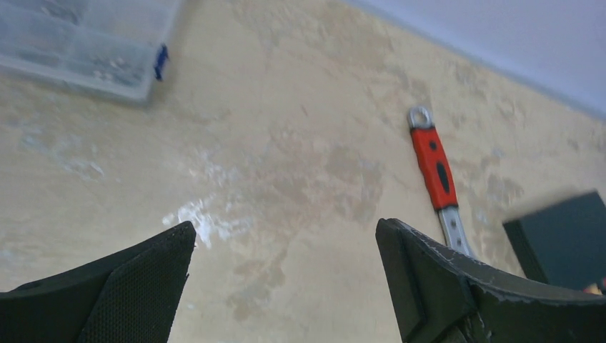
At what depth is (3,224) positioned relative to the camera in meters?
0.245

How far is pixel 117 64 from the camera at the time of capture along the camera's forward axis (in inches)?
10.53

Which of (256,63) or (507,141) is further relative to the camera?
(507,141)

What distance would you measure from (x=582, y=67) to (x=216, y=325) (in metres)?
0.616

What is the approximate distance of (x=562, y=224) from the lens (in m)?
0.379

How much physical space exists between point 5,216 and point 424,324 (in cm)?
31.9

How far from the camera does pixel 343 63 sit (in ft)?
1.285

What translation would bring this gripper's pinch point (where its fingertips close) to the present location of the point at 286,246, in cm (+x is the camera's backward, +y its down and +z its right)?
(-15.4, 4.7, -1.3)

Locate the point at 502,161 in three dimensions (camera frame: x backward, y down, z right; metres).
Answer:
(-0.420, -0.018, 0.269)

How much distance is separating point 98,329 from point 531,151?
20.90 inches

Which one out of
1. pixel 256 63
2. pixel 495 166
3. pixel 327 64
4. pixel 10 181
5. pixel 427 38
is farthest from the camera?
pixel 427 38

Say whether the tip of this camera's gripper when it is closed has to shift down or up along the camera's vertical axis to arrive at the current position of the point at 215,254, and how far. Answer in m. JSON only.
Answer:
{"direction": "down", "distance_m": 0.050}

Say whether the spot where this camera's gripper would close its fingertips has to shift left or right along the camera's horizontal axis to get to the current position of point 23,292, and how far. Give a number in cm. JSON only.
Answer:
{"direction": "left", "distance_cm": 5.3}

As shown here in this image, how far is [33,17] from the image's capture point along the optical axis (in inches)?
10.22

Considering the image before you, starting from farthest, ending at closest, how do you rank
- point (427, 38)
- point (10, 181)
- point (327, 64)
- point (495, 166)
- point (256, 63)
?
point (427, 38) > point (495, 166) > point (327, 64) > point (256, 63) > point (10, 181)

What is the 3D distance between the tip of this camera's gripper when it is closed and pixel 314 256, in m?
0.171

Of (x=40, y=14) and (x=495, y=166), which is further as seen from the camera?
(x=495, y=166)

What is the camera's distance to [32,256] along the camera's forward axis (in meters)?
0.244

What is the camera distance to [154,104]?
0.307 meters

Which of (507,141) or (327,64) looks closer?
(327,64)

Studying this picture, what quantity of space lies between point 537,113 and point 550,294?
0.525m

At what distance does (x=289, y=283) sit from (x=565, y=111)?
0.520 metres

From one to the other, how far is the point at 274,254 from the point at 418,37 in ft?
1.214

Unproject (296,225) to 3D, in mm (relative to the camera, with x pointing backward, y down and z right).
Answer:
(-312, 52, -12)

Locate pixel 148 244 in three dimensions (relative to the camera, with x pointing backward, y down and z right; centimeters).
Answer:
(-10.3, 2.4, -5.4)

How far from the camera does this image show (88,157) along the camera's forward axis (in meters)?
0.276

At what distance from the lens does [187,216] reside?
28.6cm
